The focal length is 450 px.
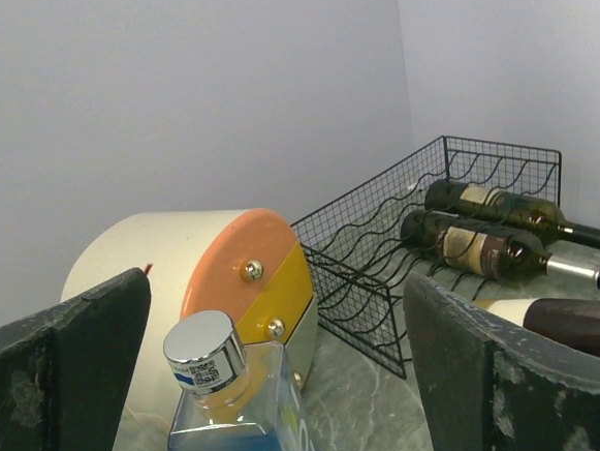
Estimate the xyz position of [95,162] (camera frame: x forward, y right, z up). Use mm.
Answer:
(586, -271, 83)

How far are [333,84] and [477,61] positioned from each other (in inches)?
9.74

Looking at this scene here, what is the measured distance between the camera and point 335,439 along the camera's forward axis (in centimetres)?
48.5

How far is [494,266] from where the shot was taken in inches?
23.54

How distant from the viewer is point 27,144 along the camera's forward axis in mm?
534

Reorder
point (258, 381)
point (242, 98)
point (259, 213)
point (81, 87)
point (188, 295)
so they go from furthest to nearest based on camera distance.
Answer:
point (242, 98) → point (81, 87) → point (259, 213) → point (188, 295) → point (258, 381)

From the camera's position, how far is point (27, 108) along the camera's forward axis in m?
0.525

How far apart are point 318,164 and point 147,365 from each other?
0.519 m

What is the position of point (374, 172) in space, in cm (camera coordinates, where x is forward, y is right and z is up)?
(90.4, 15.0, 10.7)

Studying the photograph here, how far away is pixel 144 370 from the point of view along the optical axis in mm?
381

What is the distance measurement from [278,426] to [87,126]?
1.650ft

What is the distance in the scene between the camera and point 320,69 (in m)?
0.765

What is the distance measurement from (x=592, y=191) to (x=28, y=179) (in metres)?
0.819

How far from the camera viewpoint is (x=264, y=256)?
1.511 feet

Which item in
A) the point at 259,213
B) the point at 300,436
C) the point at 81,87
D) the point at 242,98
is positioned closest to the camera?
the point at 300,436

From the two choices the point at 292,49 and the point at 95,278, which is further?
the point at 292,49

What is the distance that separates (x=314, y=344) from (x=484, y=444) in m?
0.483

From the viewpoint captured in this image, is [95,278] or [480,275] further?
[480,275]

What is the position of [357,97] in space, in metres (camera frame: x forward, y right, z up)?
(0.829, 0.107, 0.236)

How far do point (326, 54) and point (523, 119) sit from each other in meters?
0.346

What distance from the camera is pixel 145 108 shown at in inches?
23.92

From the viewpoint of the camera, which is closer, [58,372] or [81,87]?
[58,372]

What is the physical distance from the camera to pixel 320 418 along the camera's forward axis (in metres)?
0.513
